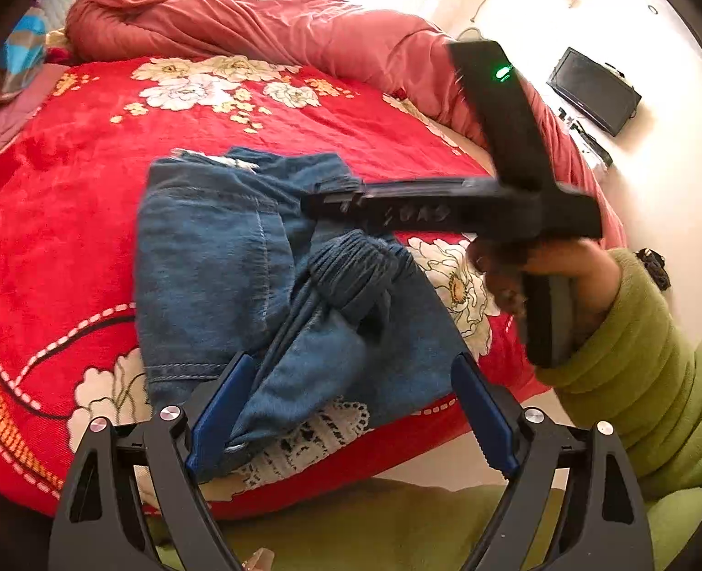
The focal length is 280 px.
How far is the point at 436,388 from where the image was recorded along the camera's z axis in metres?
0.154

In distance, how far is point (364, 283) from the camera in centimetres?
12.6

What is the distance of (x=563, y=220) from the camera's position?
95mm

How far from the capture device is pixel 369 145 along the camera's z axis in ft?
1.215

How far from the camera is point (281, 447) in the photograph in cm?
10.1

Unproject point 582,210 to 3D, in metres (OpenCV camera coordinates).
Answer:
(0.102, -0.033, 0.090)

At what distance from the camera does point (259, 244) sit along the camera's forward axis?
0.126 metres

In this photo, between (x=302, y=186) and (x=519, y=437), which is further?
(x=302, y=186)

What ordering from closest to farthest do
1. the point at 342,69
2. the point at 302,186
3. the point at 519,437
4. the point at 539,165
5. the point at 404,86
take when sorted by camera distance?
the point at 519,437 → the point at 539,165 → the point at 302,186 → the point at 342,69 → the point at 404,86

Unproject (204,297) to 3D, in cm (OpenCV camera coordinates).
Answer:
(-6.2, 0.5, 10.8)

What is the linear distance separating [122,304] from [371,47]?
0.748 metres

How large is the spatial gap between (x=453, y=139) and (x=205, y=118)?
0.606 meters

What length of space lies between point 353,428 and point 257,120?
343 mm

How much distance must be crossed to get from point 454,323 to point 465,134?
780mm

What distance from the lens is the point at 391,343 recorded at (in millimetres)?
156

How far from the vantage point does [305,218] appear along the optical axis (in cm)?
16.6

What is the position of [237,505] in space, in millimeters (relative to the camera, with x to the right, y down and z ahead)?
(-57, 111, 102)

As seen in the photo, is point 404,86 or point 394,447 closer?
point 394,447

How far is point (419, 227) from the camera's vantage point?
11.4cm

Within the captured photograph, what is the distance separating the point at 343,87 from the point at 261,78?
0.195 meters

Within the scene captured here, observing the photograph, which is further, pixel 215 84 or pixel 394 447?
pixel 215 84

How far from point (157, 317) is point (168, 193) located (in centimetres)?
7.0

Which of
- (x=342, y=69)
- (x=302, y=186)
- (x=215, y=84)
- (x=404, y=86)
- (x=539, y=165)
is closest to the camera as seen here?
(x=539, y=165)
